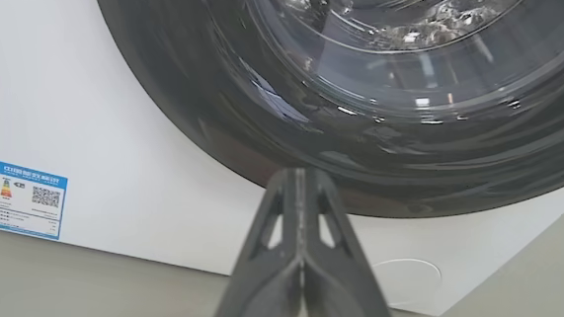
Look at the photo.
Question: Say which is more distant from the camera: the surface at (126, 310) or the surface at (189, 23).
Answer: I'd go with the surface at (126, 310).

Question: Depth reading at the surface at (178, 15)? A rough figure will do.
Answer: It's about 316 mm away.

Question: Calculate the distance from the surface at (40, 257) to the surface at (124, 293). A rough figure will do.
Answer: roughly 101 mm

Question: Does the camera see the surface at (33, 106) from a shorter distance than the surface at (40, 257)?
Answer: Yep.

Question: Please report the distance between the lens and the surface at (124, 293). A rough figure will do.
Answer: 549 mm or so.

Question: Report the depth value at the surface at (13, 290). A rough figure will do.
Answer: About 514 mm from the camera.

